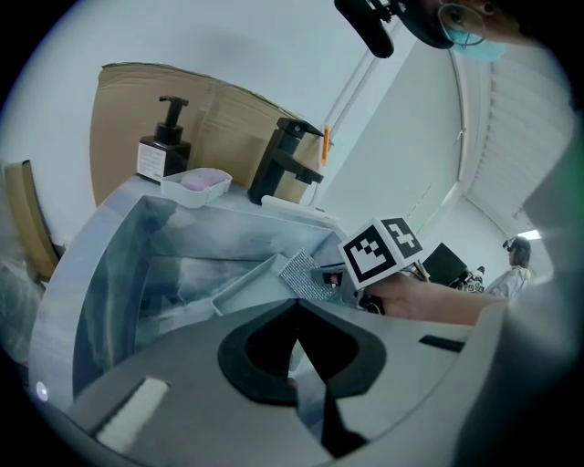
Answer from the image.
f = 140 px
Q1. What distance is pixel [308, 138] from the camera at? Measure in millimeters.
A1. 316 millimeters.

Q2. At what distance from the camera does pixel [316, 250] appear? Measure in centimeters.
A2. 39.9 centimeters.

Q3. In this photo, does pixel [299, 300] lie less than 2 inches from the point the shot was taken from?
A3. Nope.

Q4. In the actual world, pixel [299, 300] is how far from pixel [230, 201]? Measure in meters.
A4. 0.213 meters.

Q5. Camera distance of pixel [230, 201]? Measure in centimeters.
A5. 23.6 centimeters.

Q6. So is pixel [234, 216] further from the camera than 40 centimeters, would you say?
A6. Nope.

